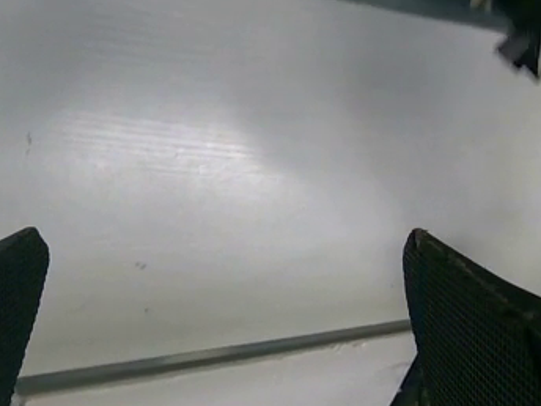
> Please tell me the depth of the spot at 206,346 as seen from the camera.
I'd estimate 48.2 cm.
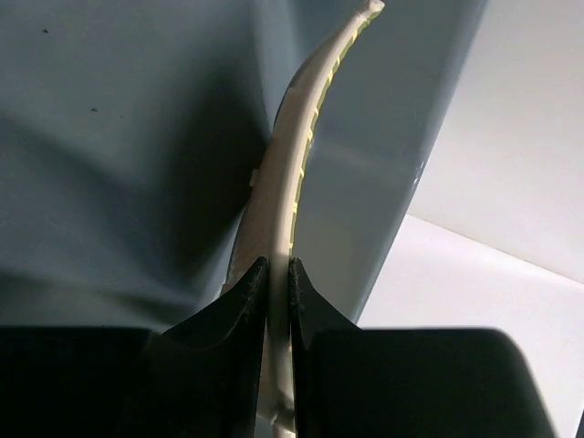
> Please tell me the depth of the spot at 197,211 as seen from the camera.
I'd estimate 27.3 cm.
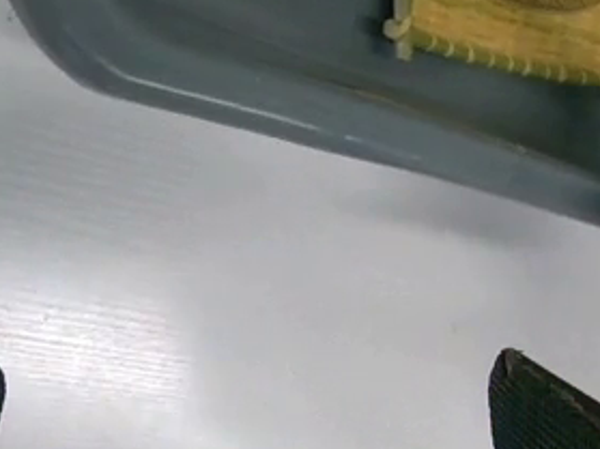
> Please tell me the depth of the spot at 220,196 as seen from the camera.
I'd estimate 42.2 cm.
